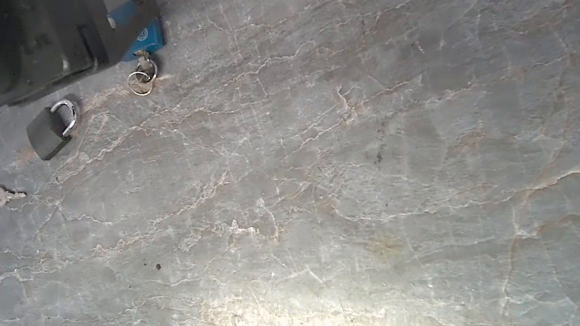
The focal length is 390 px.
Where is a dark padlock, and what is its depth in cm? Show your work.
Location: (47, 130)
Edge pixels: (33, 147), (75, 105)
Span in the image = √((75 − 33)² + (147 − 105)²) = 59 px
Actual span ≈ 4.9 cm
Distance = focal length × actual span ÷ span in the image = 390 × 4.9 ÷ 59 = 32.4 cm
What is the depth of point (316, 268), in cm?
25.5
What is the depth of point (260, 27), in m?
0.27
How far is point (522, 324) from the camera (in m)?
0.21
